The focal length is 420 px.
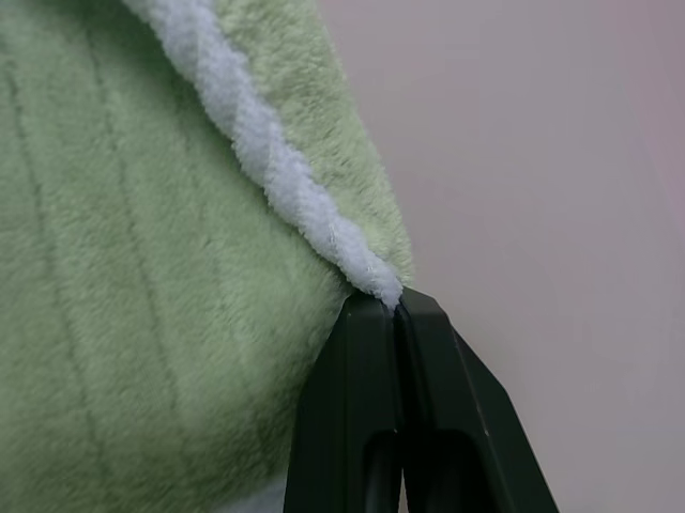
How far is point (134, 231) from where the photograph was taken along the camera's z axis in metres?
0.07

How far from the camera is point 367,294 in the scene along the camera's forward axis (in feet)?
0.26

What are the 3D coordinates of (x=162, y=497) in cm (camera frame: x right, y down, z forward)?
(-2.8, 3.9, 6.8)

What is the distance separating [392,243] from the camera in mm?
90

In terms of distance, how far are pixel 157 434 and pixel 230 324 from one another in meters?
0.02

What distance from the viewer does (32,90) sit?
6.4 centimetres

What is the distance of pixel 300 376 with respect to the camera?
0.08m

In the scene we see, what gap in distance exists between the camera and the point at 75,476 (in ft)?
0.21

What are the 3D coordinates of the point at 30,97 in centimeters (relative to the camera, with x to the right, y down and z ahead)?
(-4.7, -2.4, 6.4)

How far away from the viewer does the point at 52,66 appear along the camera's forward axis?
6.5 centimetres

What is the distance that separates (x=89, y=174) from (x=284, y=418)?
0.175 ft

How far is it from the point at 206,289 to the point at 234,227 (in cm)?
1.3

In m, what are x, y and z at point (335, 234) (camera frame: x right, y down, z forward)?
(0.000, -0.004, 0.080)

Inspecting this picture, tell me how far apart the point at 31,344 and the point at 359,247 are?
5.5 cm

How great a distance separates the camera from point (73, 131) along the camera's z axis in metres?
0.07

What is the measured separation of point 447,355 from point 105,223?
0.196 feet

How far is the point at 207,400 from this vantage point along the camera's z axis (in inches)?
2.85

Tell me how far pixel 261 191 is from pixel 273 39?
0.086ft
